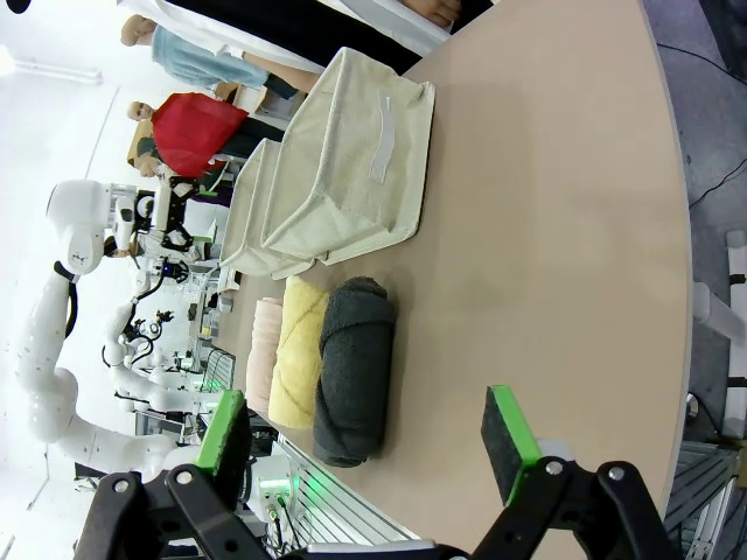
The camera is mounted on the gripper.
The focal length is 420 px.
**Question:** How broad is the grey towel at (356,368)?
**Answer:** around 3.1 inches

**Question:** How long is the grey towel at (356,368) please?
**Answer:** around 8.5 inches

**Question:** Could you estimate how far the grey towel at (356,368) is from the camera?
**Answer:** around 17.7 inches

